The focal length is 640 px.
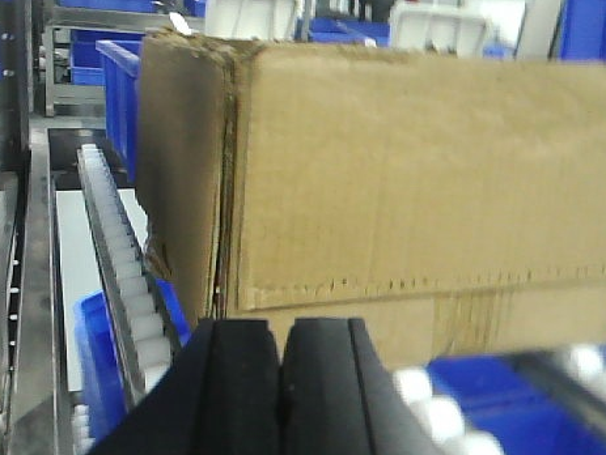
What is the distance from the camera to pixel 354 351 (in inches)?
3.90

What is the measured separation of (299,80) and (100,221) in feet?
1.543

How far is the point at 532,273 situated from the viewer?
0.417m

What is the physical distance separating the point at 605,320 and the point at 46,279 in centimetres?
38.1

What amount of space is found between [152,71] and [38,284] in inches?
7.11

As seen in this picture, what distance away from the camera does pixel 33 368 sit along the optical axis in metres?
0.347

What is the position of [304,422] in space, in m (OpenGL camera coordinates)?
(0.000, -0.024, -0.083)

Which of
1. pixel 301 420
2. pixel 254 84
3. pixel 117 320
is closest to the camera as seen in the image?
pixel 301 420

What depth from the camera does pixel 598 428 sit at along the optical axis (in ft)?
1.455

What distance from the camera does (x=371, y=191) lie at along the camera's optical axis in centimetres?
36.2

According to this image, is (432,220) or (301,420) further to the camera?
(432,220)

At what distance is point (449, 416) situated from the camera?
1.288ft

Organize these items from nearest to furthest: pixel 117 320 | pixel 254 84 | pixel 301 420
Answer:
pixel 301 420
pixel 254 84
pixel 117 320

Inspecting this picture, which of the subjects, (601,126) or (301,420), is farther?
(601,126)

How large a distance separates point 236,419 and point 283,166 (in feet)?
0.844

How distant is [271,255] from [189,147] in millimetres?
88

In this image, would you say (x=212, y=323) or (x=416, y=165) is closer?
(x=212, y=323)

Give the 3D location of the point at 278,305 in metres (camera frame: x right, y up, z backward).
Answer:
(-0.014, -0.043, -0.364)

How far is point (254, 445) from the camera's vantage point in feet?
0.271

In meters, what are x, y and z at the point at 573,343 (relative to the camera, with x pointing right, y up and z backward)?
(0.180, -0.077, -0.453)

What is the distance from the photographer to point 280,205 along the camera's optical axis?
34.4cm

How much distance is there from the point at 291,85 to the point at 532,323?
23.0 centimetres

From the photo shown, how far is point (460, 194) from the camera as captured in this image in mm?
382
